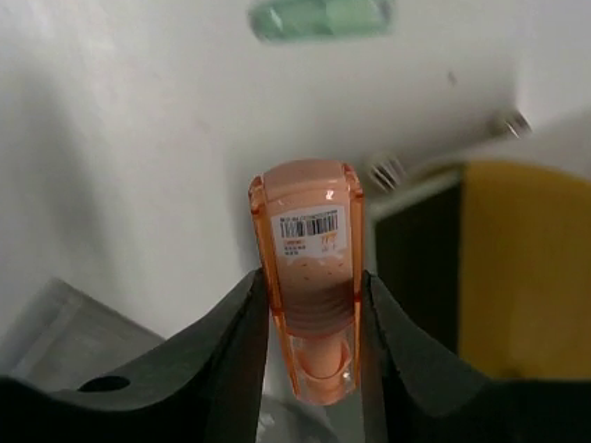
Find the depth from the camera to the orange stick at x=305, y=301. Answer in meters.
0.141 m.

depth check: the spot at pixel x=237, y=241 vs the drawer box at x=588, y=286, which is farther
The spot at pixel x=237, y=241.

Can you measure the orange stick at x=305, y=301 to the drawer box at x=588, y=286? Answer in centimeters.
13.4 cm.

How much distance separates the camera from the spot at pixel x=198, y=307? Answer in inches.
12.2 in.

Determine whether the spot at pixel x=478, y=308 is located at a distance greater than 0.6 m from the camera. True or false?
False.

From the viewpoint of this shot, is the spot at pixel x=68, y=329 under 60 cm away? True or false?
True.

